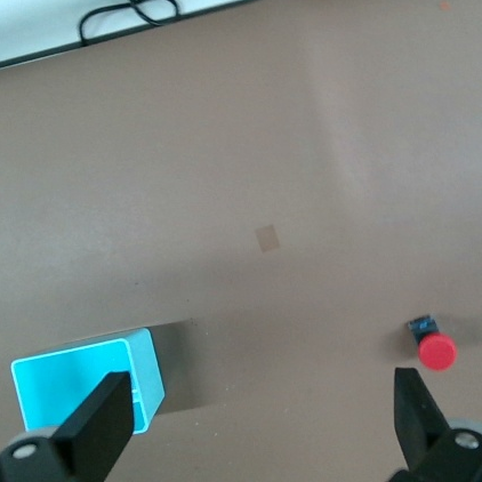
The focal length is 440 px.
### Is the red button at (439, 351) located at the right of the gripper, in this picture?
Yes.

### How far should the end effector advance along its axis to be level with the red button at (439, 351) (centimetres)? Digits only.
28.1

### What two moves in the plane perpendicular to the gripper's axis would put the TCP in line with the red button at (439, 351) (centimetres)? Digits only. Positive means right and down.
(15.9, 10.5)

